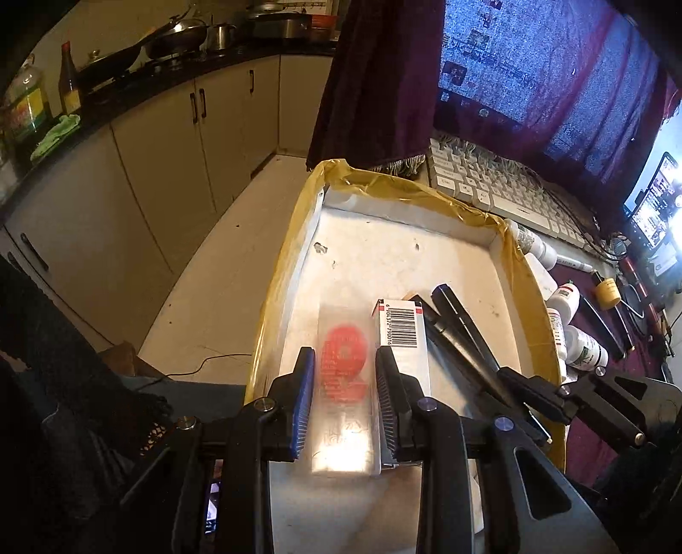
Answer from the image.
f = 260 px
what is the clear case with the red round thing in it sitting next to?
a small white box with a barcode

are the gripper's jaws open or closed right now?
open

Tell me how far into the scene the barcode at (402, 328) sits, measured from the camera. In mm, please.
Around 140 mm.

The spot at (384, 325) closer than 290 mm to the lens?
yes

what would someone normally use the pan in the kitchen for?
cooking or frying food

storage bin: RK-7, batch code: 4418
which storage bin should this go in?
RK-7

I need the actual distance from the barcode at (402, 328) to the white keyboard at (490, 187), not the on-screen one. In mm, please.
Straight line: 243 mm.

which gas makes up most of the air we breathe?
nitrogen

